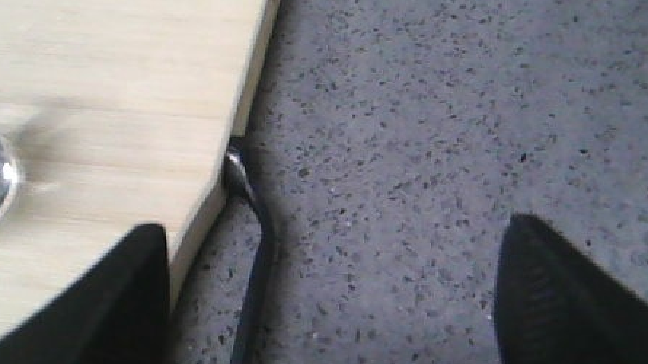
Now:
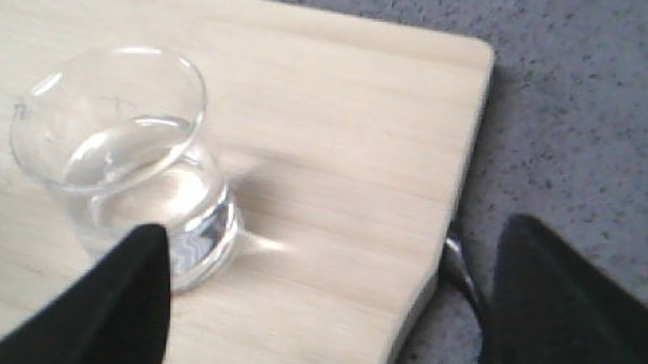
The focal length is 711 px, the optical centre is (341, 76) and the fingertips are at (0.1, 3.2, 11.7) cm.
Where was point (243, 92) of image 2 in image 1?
[22, 41]
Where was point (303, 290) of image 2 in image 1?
[84, 226]
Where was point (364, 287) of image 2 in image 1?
[145, 212]
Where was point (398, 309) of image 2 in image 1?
[177, 227]
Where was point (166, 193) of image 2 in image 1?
out of view
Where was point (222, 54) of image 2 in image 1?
out of view
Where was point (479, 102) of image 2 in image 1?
[259, 17]
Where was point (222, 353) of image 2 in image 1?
[4, 299]
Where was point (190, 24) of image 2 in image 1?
out of view
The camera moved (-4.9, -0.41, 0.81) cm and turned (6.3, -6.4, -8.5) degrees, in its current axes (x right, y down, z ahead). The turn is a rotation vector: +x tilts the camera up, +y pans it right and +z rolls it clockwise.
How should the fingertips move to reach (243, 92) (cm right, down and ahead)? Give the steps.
Match in image 1: (22, 41)
Lens distortion: small
Corrected for the turn = (22, 41) rotated by (-6.3, 6.4, 8.5) degrees = (116, 80)
Parallax in x = 116 − 243 = -127 px
Pixels from centre = 116 − 341 = -225 px
Depth = (focal length × move right − pixels from centre × move ahead) / parallax = (711 × (-4.9) − (-225) × 0.81) / (-127) = (-3483.9 − (-182.25)) / (-127) = -3301.65 / (-127) = 26.0 cm
Right of the camera = (x − centre x) × depth / focal length = (243 − 341) × 26.0 / 711 = -3.6 cm
Down from the camera = (y − centre y) × depth / focal length = (92 − 76) × 26.0 / 711 = 0.6 cm
From the fingertips = (right, down, depth) − fingertips = (-3.6, 0.6, 26.0) − (0.1, 3.2, 11.7) = (-3.7, -2.6, 14.3) cm
Would the fingertips close on that exact spot? no
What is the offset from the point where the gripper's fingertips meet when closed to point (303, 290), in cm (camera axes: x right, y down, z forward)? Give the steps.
Match in image 1: (84, 226)
Lens distortion: small
Corrected for the turn = (84, 226) rotated by (-6.3, 6.4, 8.5) degrees = (140, 269)
Parallax in x = 140 − 303 = -163 px
Pixels from centre = 140 − 341 = -201 px
Depth = (focal length × move right − pixels from centre × move ahead) / parallax = (711 × (-4.9) − (-201) × 0.81) / (-163) = (-3483.9 − (-162.81)) / (-163) = -3321.09 / (-163) = 20.4 cm
Right of the camera = (x − centre x) × depth / focal length = (303 − 341) × 20.4 / 711 = -1.1 cm
Down from the camera = (y − centre y) × depth / focal length = (290 − 76) × 20.4 / 711 = 6.1 cm
From the fingertips = (right, down, depth) − fingertips = (-1.1, 6.1, 20.4) − (0.1, 3.2, 11.7) = (-1.2, 2.9, 8.7) cm
Would the fingertips close on that exact spot? no
